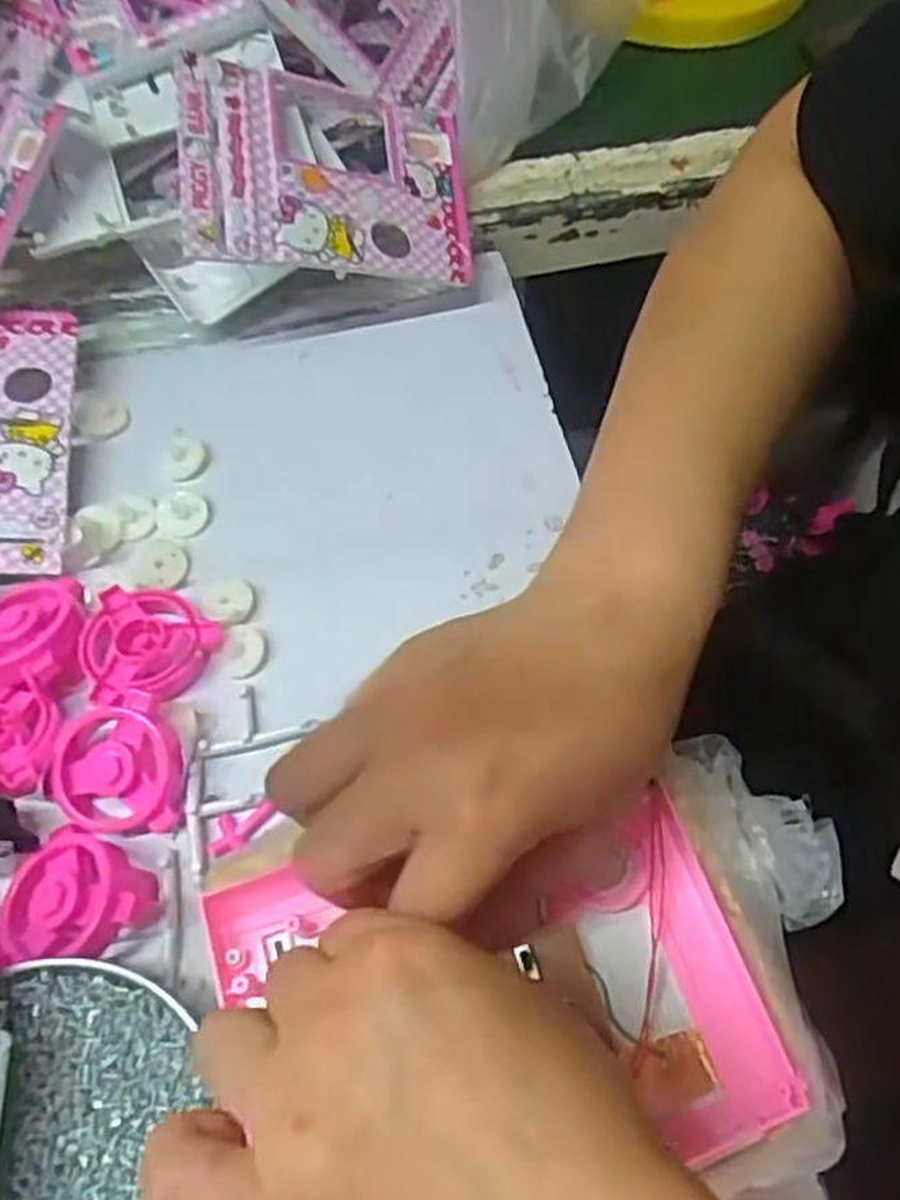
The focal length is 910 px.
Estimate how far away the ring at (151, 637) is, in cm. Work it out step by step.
Edges: (79, 643), (222, 643)
True size ≈ 6.0 cm
Size in pixels = 222 − 79 = 143 px
Distance from the camera = focal length × true size / size in pixels = 910 × 6.0 / 143 = 38.2 cm
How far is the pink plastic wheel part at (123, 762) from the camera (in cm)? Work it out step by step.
Edges: (48, 773), (185, 773)
True size ≈ 5.4 cm
Size in pixels = 185 − 48 = 137 px
Distance from the camera = focal length × true size / size in pixels = 910 × 5.4 / 137 = 35.9 cm
